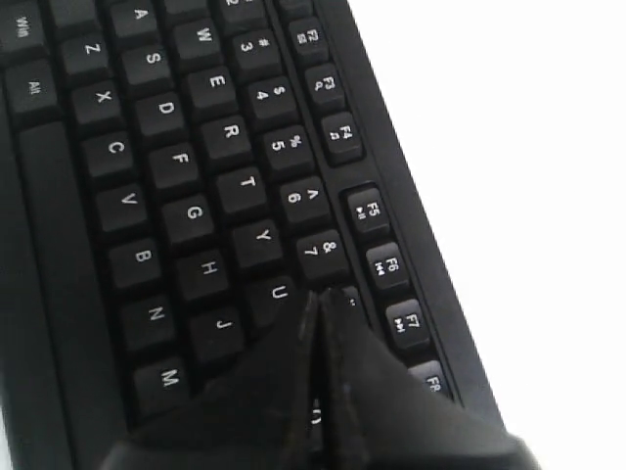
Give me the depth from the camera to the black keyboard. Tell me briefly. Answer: The depth is 15.7 cm.
